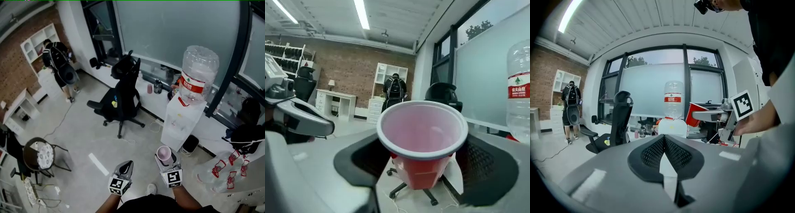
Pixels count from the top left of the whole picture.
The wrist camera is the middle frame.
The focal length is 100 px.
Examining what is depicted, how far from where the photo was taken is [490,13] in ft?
2.011

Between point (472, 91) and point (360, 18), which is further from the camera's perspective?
point (360, 18)

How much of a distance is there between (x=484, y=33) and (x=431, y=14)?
135.0 cm

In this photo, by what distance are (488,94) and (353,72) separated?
352.4cm

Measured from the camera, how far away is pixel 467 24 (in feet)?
3.586

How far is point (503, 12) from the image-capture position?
0.435m

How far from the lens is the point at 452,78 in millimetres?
1545

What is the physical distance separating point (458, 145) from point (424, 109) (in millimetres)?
47

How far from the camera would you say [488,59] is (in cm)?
81.1

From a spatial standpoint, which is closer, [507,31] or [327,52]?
[507,31]

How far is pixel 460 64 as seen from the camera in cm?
135.5

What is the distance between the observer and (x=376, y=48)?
3134mm

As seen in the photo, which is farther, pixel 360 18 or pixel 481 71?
pixel 360 18

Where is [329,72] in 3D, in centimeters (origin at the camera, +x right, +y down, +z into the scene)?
(-232.5, -99.2, 317.8)

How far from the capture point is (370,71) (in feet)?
10.636

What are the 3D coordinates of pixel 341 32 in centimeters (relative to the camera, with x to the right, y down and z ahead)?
(-202.6, -230.4, 282.2)

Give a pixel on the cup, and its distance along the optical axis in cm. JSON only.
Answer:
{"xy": [421, 144], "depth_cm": 11.7}

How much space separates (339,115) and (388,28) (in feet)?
9.190
